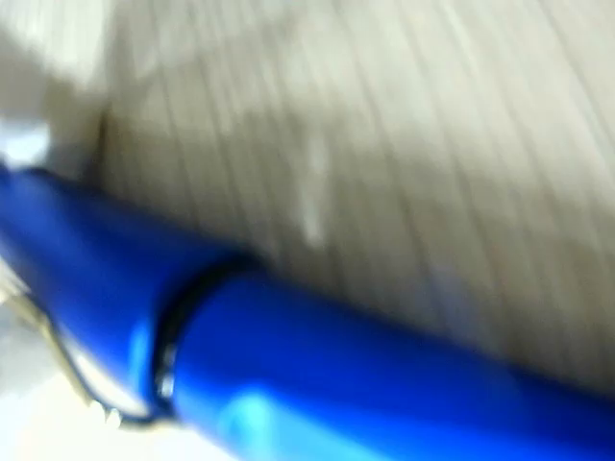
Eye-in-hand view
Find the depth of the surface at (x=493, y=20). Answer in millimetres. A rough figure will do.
About 21 mm.
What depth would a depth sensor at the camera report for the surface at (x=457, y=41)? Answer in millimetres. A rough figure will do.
The depth is 22 mm.
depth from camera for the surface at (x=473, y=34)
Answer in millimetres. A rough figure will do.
Its depth is about 22 mm.
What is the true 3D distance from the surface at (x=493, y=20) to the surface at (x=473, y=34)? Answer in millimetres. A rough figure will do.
It's about 1 mm.
